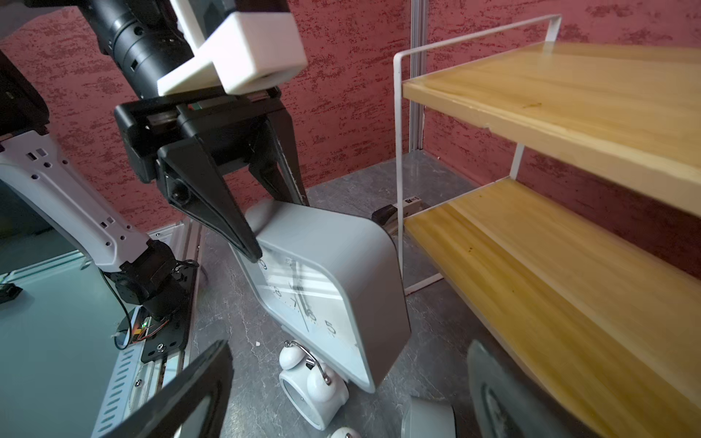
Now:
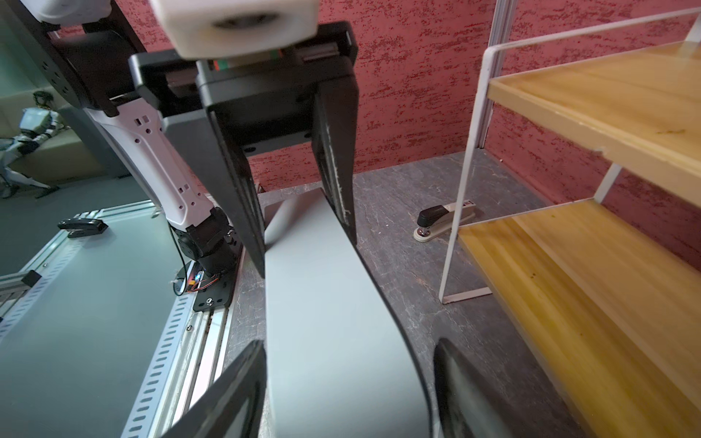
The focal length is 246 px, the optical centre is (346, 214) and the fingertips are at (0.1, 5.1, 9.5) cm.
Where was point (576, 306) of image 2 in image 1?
[507, 268]
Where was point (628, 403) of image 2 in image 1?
[554, 339]
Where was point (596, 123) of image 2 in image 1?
[481, 106]
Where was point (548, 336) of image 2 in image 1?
[488, 299]
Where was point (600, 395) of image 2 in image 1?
[533, 338]
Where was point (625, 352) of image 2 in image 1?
[547, 298]
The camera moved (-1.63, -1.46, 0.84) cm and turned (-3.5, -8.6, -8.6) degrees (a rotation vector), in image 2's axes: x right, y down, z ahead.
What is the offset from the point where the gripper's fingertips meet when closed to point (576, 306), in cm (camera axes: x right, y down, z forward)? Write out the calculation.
Match in image 1: (507, 268)
Lens distortion: small
With the camera's turn undone = (507, 268) rotated by (3.5, 8.6, 8.6) degrees = (552, 287)
Shift in x = 552 - 576 = -24 px
Pixels from centre = 552 - 346 = 206 px
Depth = (focal length × move right - pixels from centre × move ahead) / shift = (246 × (-1.63) - 206 × 0.84) / (-24) = (-400.98 - 173.04) / (-24) = -574.02 / (-24) = 23.9 cm
Right of the camera ≈ 22.5 cm
Down from the camera ≈ 8.4 cm
From the fingertips = (right, down, depth) - fingertips = (22.5, 8.4, 23.9) - (0.1, 5.1, 9.5) = (22.4, 3.3, 14.4) cm
Is that point where the fingertips would close? no
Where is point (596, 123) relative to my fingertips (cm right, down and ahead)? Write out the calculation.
Match in image 1: (481, 106)
Lens distortion: small
With the camera's turn undone = (481, 106) rotated by (3.5, 8.6, 8.6) degrees = (557, 102)
Shift in x = 557 - 596 = -39 px
Pixels from centre = 557 - 346 = 211 px
Depth = (focal length × move right - pixels from centre × move ahead) / shift = (246 × (-1.63) - 211 × 0.84) / (-39) = (-400.98 - 177.24) / (-39) = -578.22 / (-39) = 14.8 cm
Right of the camera ≈ 15.1 cm
Down from the camera ≈ -5.1 cm
From the fingertips = (right, down, depth) - fingertips = (15.1, -5.1, 14.8) - (0.1, 5.1, 9.5) = (15.0, -10.2, 5.3) cm
Is that point where the fingertips would close? no
